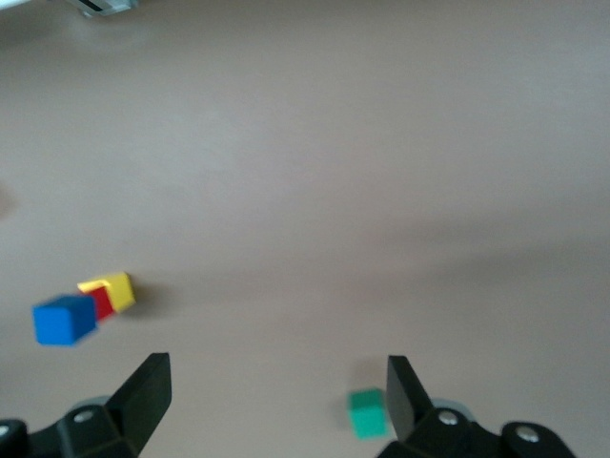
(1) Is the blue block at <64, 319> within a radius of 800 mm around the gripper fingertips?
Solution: Yep
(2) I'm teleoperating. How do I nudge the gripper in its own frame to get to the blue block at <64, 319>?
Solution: Left: 282 mm; down: 80 mm; forward: 276 mm
